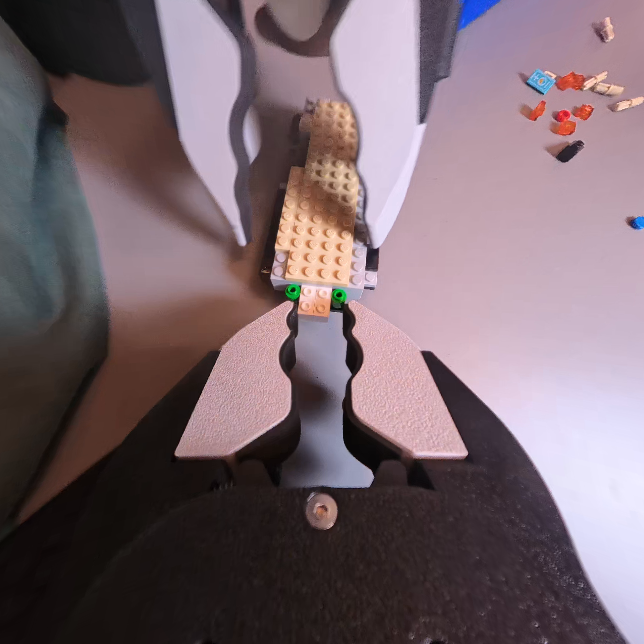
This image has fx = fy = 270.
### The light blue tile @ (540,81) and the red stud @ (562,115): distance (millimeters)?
31 millimeters

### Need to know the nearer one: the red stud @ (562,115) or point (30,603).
point (30,603)

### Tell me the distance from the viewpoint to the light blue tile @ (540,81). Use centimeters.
19.1 centimeters

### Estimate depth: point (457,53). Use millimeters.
205 millimeters

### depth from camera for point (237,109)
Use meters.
0.108 meters

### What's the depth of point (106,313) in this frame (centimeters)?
17.4 centimeters

